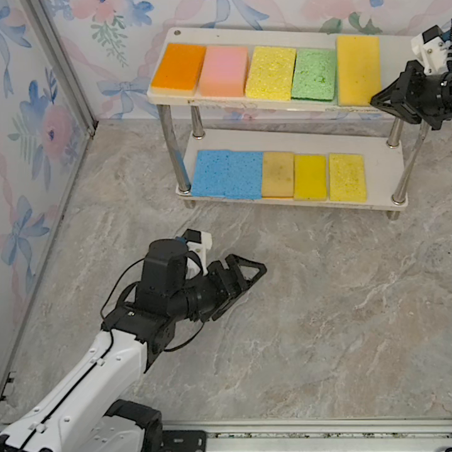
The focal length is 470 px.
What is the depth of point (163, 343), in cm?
62.8
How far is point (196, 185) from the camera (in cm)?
100.7
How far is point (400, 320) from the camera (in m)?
0.90
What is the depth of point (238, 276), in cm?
74.1
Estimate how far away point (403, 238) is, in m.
1.02
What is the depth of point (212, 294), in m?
0.73
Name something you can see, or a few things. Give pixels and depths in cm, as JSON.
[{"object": "yellow sponge under shelf", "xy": [348, 172], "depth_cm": 103.5}, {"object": "yellow sponge", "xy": [277, 166], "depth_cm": 102.9}, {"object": "blue sponge near shelf", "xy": [219, 173], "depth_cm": 102.8}, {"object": "blue sponge front", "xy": [246, 165], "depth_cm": 104.3}, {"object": "bright yellow scouring sponge", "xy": [311, 173], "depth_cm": 102.6}]
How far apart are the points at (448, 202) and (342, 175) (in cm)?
26.3
